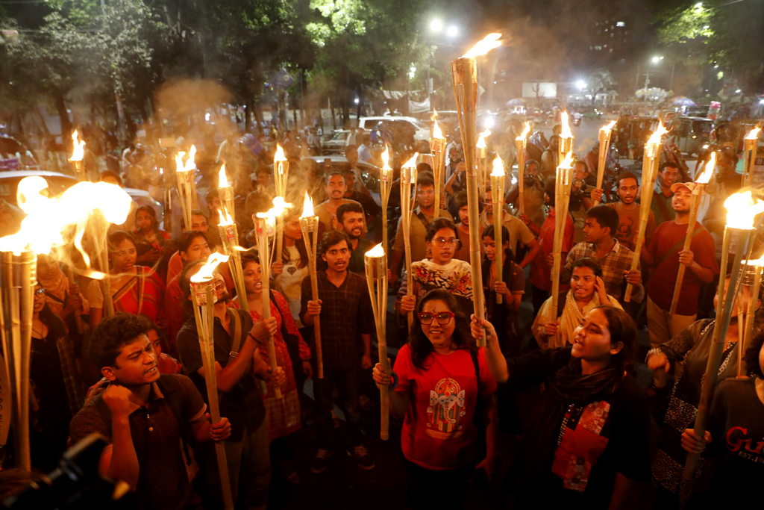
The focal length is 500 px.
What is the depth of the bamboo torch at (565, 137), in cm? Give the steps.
Opposite edges: (564, 110), (562, 161)
Actual size ≈ 37.1 cm
Size in the image = √((564 − 562)² + (161 − 110)²) = 51 px
Distance from the camera = focal length × actual size / size in the image = 500 × 37.1 / 51 = 363.7 cm
